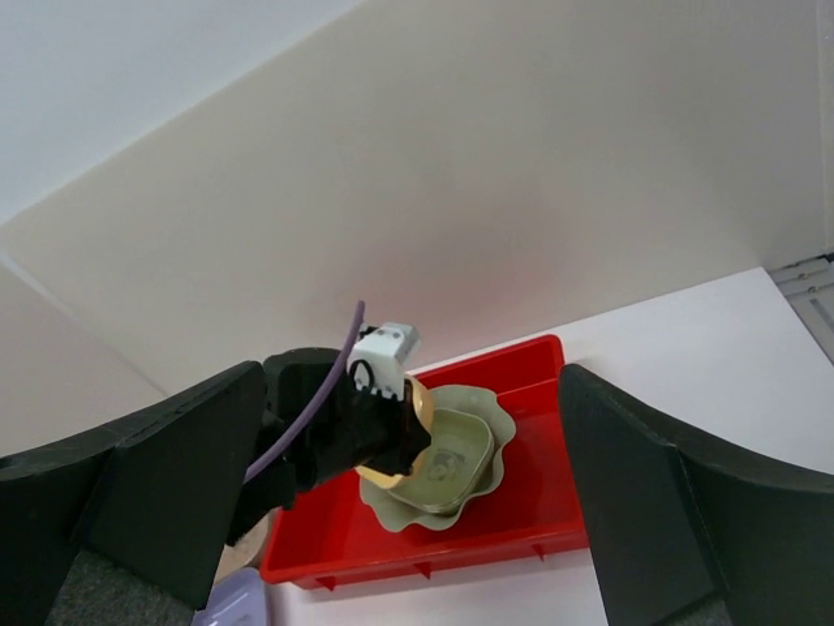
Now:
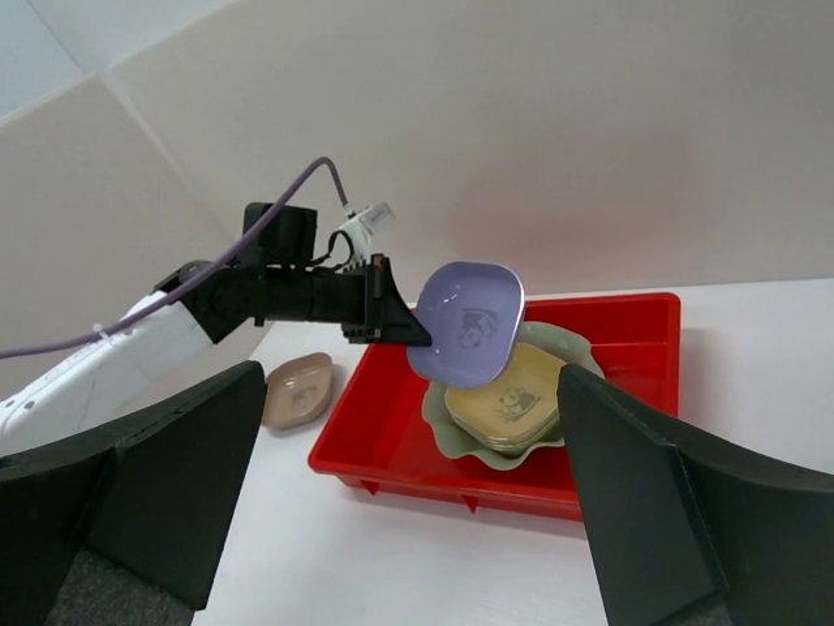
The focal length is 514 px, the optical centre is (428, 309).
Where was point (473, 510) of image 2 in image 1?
[428, 576]
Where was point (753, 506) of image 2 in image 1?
on the gripper
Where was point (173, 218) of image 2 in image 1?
[75, 366]
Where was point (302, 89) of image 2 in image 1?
[188, 224]
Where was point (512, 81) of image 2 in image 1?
[375, 188]
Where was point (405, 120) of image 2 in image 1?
[290, 235]
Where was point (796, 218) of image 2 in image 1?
[629, 253]
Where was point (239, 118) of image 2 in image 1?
[129, 259]
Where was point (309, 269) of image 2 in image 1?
moved
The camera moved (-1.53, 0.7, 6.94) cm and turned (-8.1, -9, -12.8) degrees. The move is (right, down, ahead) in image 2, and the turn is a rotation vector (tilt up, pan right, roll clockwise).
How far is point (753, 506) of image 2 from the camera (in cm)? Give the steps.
Same point in image 1: it moves with the camera, so can't triangulate
Depth ≈ 6.0 cm
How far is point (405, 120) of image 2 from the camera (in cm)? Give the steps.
Same point in image 1: (290, 235)
Lens distortion: small
Corrected for the turn = (290, 235) rotated by (8.1, 9, 12.8) degrees = (398, 142)
Parallax in y = 142 - 120 = 22 px
Pixels from centre = 142 - 309 = -167 px
Depth = (focal length · move down - pixels from centre · move ahead) / parallax = (514 · 0.7 - (-167) · 6.94) / 22 = (359.8 - (-1158.98)) / 22 = 1518.78 / 22 = 69.0 cm
